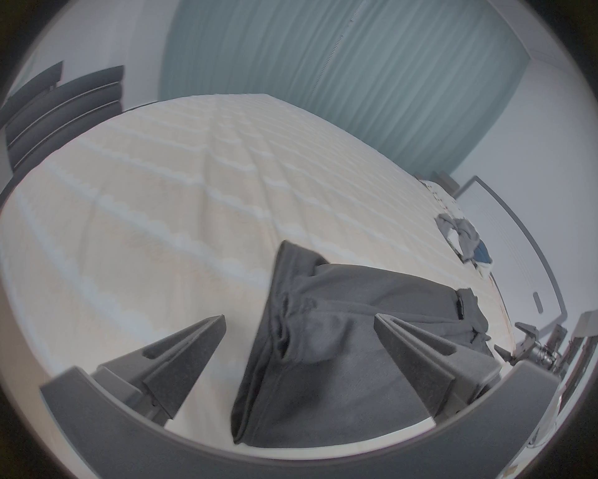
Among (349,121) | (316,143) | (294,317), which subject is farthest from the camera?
(349,121)

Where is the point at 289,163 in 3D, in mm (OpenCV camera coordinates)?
(-15, -147, 294)

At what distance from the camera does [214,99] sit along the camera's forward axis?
0.431 m

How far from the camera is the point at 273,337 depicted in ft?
0.361

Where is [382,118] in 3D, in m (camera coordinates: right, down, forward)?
(0.751, -1.069, 1.118)

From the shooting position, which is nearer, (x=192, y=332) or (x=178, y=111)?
(x=192, y=332)

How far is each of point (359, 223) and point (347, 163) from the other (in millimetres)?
284

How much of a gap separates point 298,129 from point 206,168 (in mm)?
427

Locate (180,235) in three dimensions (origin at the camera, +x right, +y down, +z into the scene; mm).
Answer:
(-106, -4, 127)

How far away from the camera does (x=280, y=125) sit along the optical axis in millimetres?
447

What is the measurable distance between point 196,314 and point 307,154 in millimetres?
382

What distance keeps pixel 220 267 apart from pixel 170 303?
1.95 inches

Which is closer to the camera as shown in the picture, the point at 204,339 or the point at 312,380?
the point at 204,339

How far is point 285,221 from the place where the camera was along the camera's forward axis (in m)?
0.195

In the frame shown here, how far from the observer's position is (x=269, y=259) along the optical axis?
0.510ft

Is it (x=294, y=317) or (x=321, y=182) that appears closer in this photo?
(x=294, y=317)

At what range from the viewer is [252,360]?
95mm

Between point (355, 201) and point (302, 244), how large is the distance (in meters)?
0.188

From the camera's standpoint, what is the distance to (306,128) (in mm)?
549

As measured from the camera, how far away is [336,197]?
0.940 ft

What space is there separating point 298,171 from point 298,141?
0.185 m

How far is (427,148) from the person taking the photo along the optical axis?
1.212m

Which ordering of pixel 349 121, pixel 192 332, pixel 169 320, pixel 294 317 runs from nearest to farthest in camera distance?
pixel 192 332 < pixel 169 320 < pixel 294 317 < pixel 349 121
